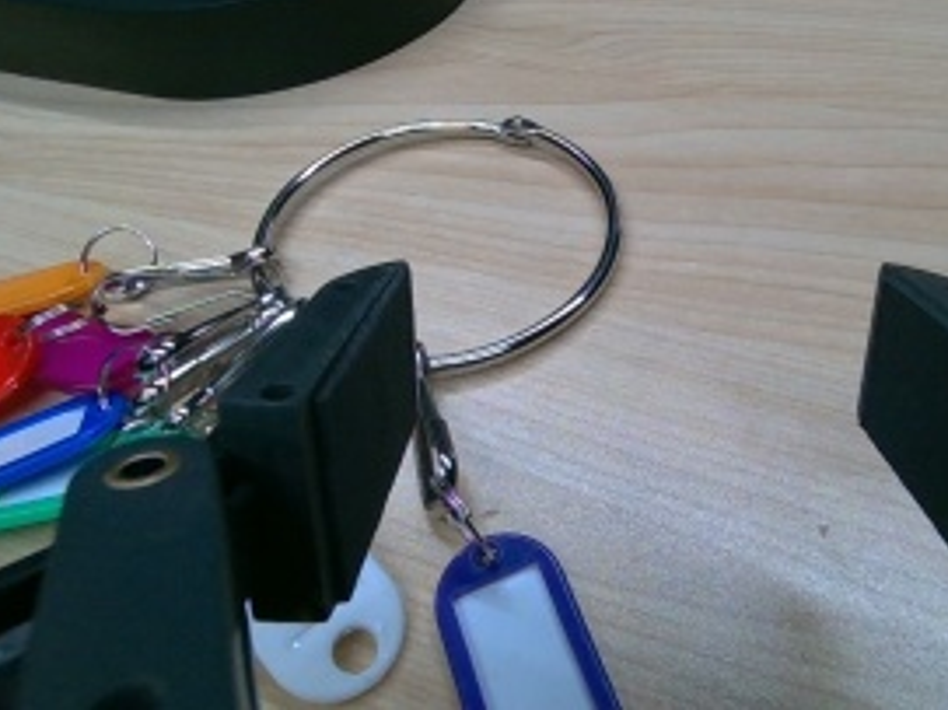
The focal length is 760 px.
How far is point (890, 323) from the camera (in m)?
0.09
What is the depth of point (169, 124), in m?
0.23
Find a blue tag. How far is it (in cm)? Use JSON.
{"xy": [515, 638], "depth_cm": 11.7}
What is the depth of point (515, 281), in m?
0.17
